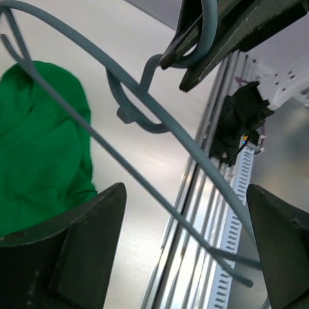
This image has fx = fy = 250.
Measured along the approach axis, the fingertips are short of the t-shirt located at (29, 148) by 18.4 centimetres.
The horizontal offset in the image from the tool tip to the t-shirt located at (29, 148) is 25.8 centimetres to the left.
